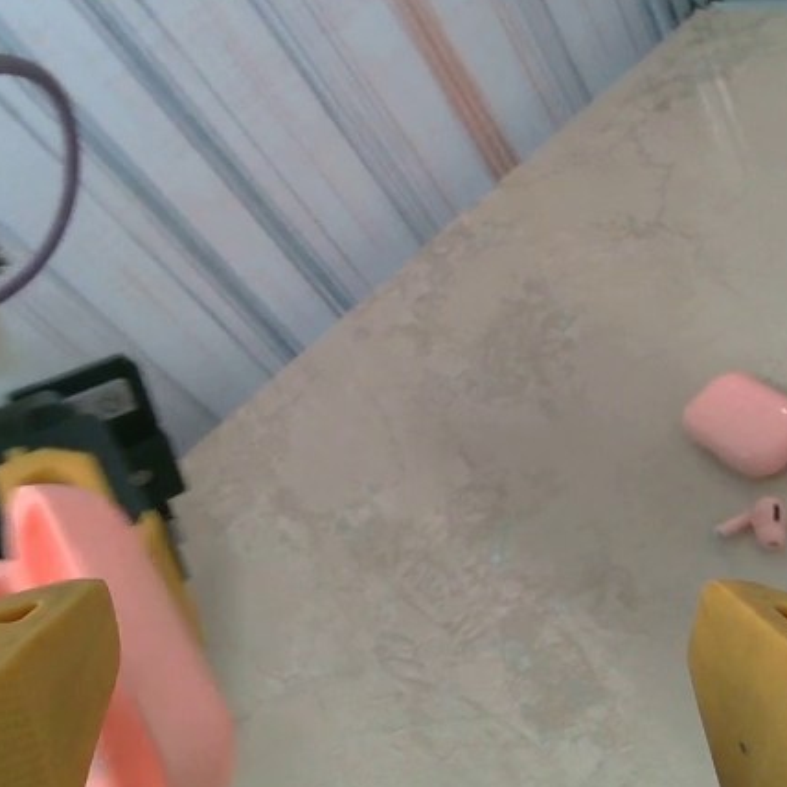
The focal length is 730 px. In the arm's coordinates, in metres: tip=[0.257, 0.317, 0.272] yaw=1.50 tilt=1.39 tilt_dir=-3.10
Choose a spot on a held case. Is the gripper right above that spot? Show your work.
Held case: pixel (142, 633)
Spot straight below the gripper: below the image
Offset right in the image ≈ -0.038 m
Offset up in the image ≈ 0.003 m
Image right, in the arm's axes = (cos(yaw), sin(yaw)) = (cos(1.50), sin(1.50)) = (0.071, 0.997)
Image up, in the arm's axes = (-sin(yaw), cos(yaw)) = (-0.997, 0.071)
Move = offset right × image right + offset up × image up = -0.038 × (0.071, 0.997) + 0.003 × (-0.997, 0.071) = (-0.006, -0.038) m
New position = tip + move = (0.257, 0.317) + (-0.006, -0.038) = (0.251, 0.279) m
Length of the move = √((-0.006)² + (-0.038)²) = 0.038 m
Lined up (within 0.02 m)? 0.038 ≥ 0.02, so no
